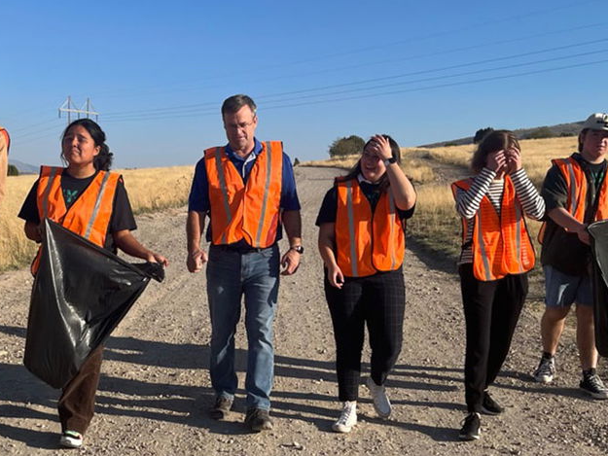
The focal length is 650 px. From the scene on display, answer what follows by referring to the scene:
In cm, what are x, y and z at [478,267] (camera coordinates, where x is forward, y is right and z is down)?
(424, 108, 25)

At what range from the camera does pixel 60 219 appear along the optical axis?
3.80 meters

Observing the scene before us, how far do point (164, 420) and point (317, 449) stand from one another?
3.49 ft

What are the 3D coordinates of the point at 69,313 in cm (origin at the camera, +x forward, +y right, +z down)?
(364, -137, 50)

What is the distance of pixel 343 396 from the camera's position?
14.0 ft

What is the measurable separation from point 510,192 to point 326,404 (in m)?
1.92

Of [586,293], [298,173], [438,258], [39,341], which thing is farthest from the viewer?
[298,173]

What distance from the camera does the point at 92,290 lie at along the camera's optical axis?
3745 mm

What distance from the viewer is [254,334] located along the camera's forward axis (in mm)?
4277

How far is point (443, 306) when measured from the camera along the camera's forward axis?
7.96m

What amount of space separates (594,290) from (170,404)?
3.07 metres

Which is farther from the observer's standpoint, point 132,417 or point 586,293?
point 586,293

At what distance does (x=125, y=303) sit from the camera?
384 cm

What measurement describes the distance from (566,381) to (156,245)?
864cm

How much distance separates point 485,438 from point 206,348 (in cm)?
270

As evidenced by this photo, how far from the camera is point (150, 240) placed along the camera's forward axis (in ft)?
43.2

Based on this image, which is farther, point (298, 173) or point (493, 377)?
point (298, 173)

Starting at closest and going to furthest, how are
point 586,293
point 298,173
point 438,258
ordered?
point 586,293 < point 438,258 < point 298,173

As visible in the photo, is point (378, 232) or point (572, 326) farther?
point (572, 326)

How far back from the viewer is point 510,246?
429 centimetres

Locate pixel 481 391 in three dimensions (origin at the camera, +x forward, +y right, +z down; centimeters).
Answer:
(426, 111, 104)

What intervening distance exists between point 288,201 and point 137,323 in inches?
121

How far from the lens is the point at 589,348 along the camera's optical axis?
5.13 meters
